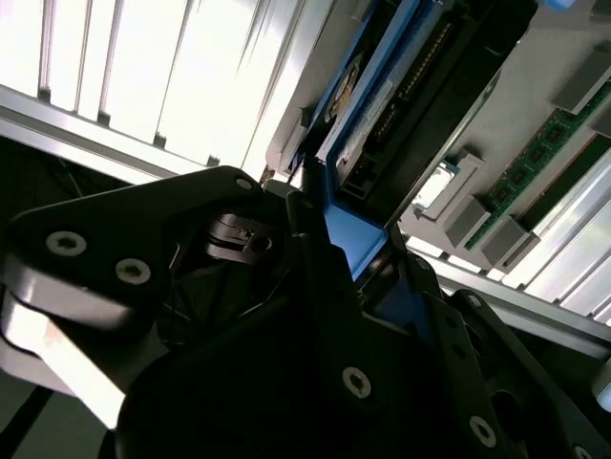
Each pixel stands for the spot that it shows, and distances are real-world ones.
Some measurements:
distance from the point at (416, 93) to the point at (191, 135) is roughly 19.5 cm
distance from the point at (253, 163) to the point at (538, 207) is roughly 20.8 cm
distance from the point at (43, 106) to the point at (340, 378) is roughly 27.9 cm
Looking through the camera, the point at (191, 135) is about 26.0 cm away.
From where the picture was taken, the point at (573, 70) is about 22.8 cm away.
Measured from the camera, the point at (43, 106) is 24.9 cm away.
Of the pair the point at (416, 93) and the point at (253, 163), the one farther out is the point at (253, 163).
